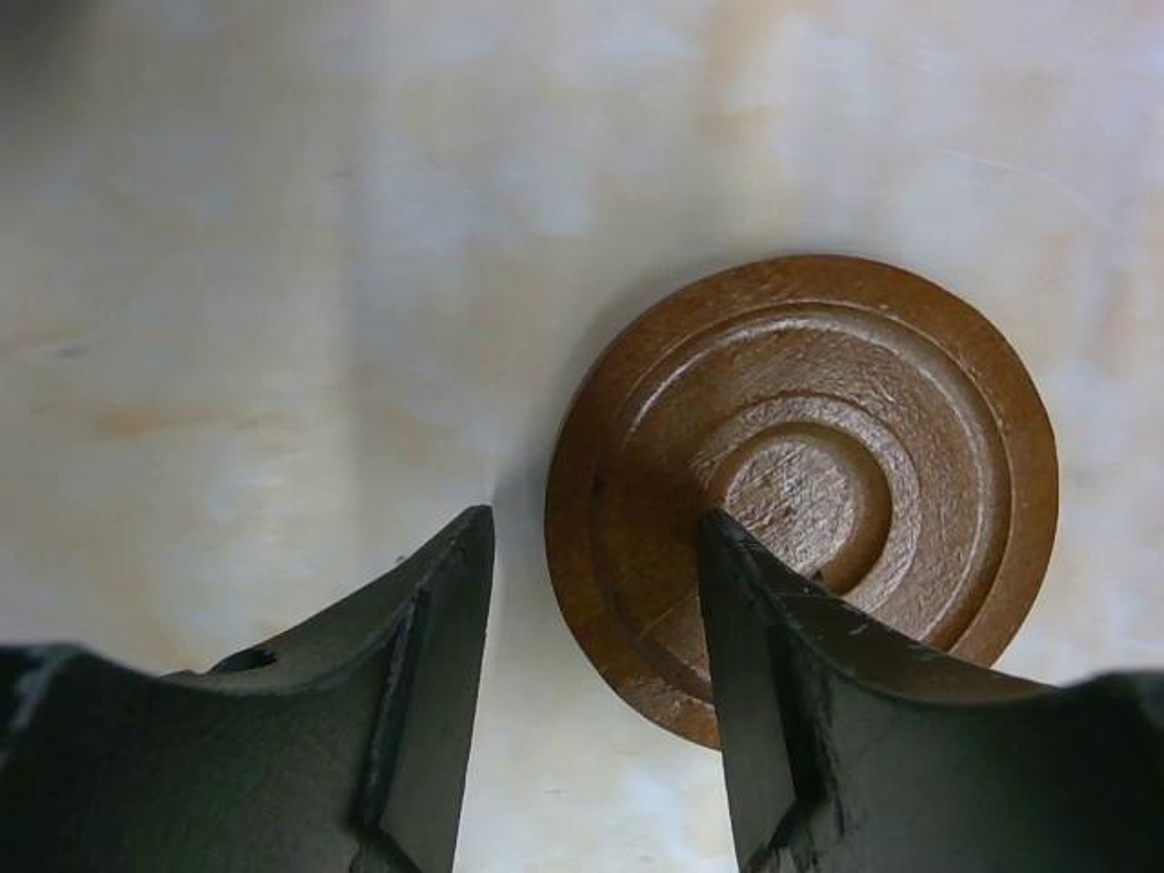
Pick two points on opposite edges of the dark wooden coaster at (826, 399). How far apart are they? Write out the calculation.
Actual span ≈ 11.2 cm
Edge pixels: (550, 561), (1044, 410)
Span in the image = √((1044 - 550)² + (561 - 410)²) = 517 px
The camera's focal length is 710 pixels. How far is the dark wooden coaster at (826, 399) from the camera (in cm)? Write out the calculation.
Depth = focal length × actual span / span in the image = 710 × 11.2 / 517 = 15.4 cm
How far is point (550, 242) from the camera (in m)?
0.148
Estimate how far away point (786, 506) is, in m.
0.152
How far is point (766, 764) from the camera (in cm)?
8.8
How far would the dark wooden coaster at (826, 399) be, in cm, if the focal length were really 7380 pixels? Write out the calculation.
Depth = focal length × actual span / span in the image = 7380 × 11.2 / 517 = 159.9 cm
